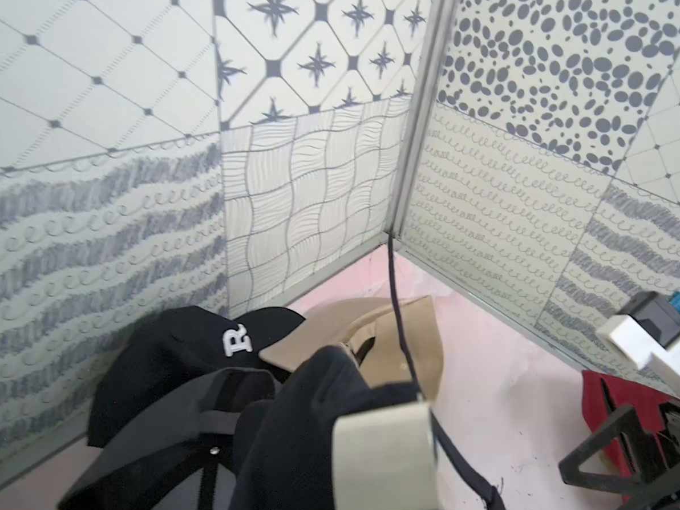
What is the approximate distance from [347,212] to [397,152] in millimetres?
157

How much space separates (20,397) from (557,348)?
71.3cm

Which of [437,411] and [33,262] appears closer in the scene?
[33,262]

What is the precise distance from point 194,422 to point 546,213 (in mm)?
577

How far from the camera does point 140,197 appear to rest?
1.327 feet

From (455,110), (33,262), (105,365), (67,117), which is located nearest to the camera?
(67,117)

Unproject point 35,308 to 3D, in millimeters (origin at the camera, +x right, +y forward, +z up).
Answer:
(-266, 385, -43)

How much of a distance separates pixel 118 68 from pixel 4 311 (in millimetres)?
215

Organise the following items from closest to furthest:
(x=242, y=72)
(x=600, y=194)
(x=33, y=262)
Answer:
1. (x=33, y=262)
2. (x=242, y=72)
3. (x=600, y=194)

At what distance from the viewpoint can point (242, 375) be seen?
36.1 centimetres

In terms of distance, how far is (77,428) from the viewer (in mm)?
463

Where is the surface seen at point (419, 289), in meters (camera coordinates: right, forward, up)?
(0.146, 0.682, -0.057)

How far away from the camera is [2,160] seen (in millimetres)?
317

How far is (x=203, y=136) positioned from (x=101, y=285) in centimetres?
17.1

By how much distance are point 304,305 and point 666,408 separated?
0.465 metres

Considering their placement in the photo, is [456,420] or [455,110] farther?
[455,110]

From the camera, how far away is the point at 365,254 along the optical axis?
0.765 meters

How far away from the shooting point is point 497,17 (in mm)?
555

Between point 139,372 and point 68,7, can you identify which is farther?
point 139,372

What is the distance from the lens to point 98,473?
0.280 metres

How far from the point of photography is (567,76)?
51.3cm

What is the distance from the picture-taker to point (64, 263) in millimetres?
385

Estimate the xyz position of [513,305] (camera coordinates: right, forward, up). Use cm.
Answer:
(34.4, 72.0, -9.3)
